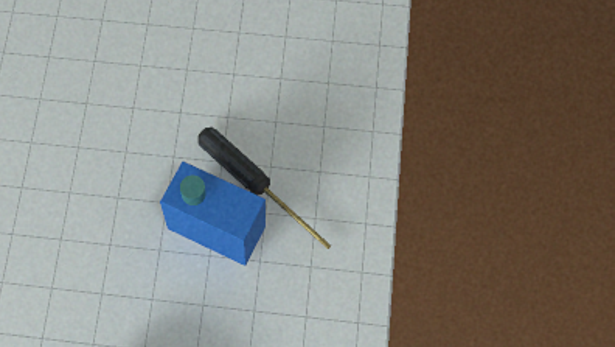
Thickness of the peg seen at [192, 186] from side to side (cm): 2cm
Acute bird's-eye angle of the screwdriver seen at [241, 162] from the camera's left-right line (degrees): 43 deg
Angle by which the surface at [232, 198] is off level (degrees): 0 deg
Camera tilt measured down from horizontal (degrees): 69 deg
